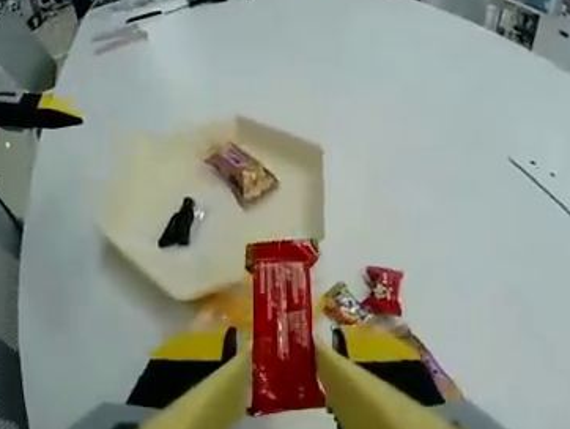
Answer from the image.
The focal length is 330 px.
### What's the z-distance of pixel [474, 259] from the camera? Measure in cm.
26.5 centimetres.

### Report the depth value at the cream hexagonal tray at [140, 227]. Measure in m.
0.290 metres.

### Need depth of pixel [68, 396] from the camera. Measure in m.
0.186 metres.

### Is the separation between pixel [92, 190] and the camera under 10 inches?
No.

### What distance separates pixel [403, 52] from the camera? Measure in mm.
578 millimetres.

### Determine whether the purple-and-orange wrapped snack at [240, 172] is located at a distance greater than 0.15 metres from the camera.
Yes.

